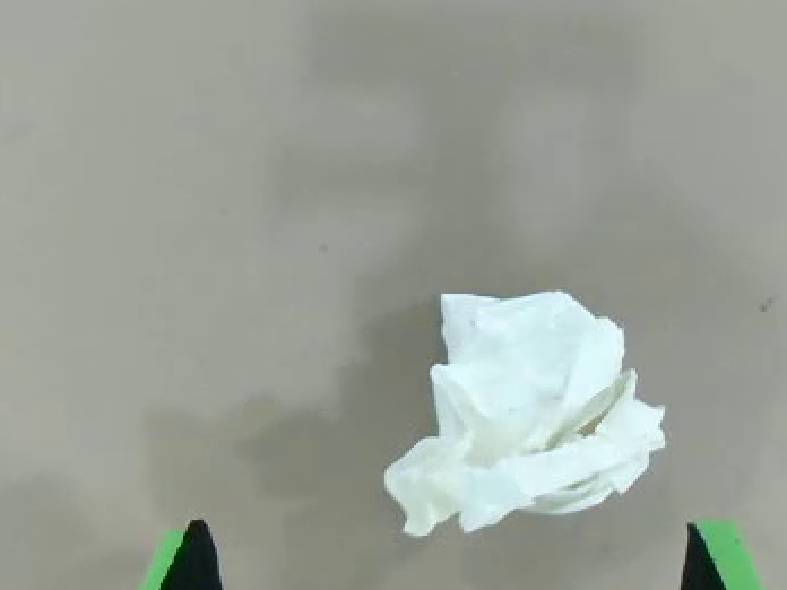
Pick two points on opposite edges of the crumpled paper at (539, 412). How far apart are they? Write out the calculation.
True size ~ 4.8 cm
Edge pixels: (436, 415), (664, 410)
Size in pixels = sqrt((664 - 436)**2 + (415 - 410)**2) = 228 px
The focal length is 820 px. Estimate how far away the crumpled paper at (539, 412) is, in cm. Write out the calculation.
Distance = focal length * true size / size in pixels = 820 * 4.8 / 228 = 17.3 cm
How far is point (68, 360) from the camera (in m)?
0.195
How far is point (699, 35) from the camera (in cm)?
18.8
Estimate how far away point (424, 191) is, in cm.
19.2
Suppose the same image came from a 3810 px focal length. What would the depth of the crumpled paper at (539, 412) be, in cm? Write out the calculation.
Distance = focal length * true size / size in pixels = 3810 * 4.8 / 228 = 80.2 cm
